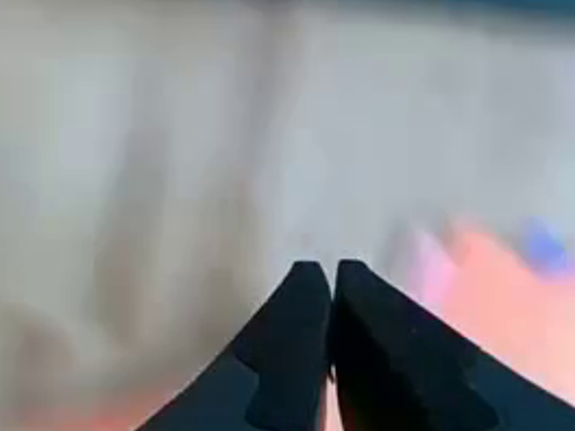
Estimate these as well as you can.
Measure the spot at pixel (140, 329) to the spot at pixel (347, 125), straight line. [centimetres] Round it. ~6 centimetres
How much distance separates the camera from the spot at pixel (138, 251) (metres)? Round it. ~0.14 metres
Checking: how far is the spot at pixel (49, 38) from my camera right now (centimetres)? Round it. ~13 centimetres
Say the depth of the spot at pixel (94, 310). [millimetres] ~134 millimetres
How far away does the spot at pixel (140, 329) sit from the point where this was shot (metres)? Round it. ~0.14 metres
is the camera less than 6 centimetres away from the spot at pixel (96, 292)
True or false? false
